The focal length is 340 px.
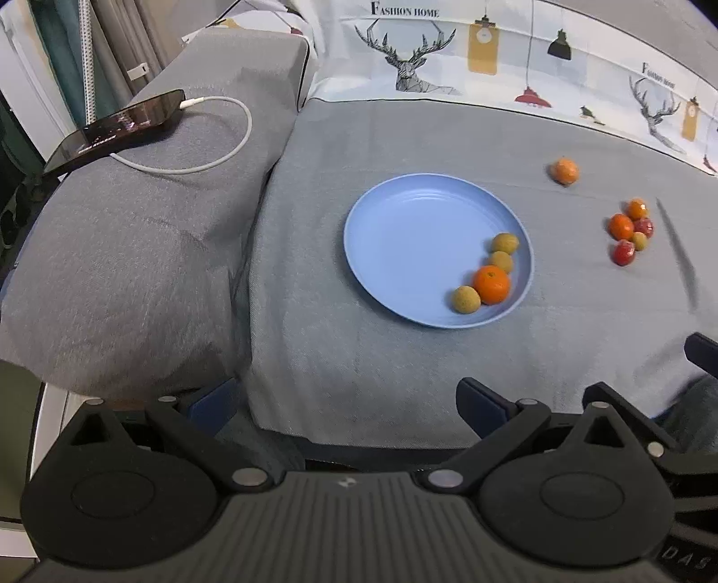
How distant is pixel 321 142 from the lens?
446mm

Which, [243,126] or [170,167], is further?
[243,126]

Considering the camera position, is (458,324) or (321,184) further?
(321,184)

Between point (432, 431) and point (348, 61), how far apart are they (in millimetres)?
635

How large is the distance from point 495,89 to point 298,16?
39.9 cm

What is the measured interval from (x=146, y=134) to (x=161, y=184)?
0.059m

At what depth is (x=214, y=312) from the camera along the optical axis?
246mm

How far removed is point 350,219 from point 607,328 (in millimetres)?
308

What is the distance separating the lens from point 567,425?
0.078m

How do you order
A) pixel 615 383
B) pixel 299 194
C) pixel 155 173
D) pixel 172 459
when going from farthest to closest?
pixel 299 194 → pixel 615 383 → pixel 155 173 → pixel 172 459

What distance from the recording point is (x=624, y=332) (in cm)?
28.0

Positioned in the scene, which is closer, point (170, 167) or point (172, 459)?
point (172, 459)

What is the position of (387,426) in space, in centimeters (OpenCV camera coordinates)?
(3.1, 10.8, 26.8)

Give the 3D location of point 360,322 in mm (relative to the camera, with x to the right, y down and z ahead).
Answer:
(9, 21, 308)

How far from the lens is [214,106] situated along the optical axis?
0.271 metres

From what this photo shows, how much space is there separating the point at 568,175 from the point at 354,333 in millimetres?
377

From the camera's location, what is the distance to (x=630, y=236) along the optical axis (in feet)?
1.077

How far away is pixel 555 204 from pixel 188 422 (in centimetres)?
46.5

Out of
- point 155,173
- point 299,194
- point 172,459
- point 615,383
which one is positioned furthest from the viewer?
point 299,194

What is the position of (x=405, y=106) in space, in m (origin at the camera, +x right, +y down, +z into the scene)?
(0.094, -0.327, 0.493)

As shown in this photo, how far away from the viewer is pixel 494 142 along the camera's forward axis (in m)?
0.440

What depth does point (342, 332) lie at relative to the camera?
305 mm

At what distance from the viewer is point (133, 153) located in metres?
0.222
